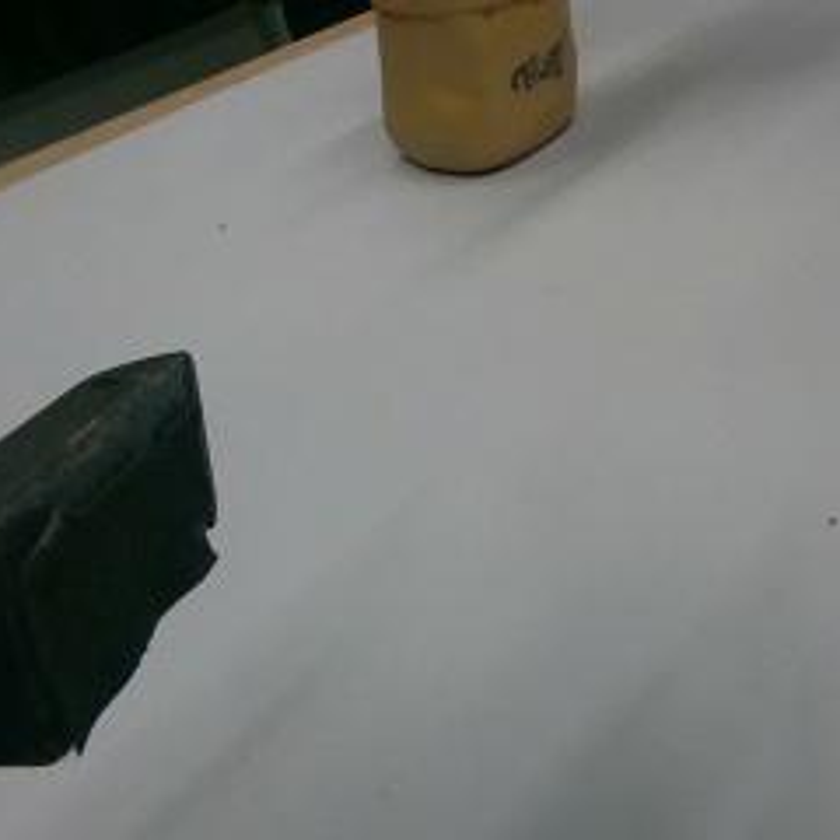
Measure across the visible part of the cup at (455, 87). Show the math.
True size ≈ 7.9 cm
Endpoints: (383, 87), (575, 87)
Size in the image = 575 - 383 = 192 px
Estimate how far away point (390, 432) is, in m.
0.205
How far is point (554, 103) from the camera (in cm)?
30.8
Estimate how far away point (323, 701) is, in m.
0.151
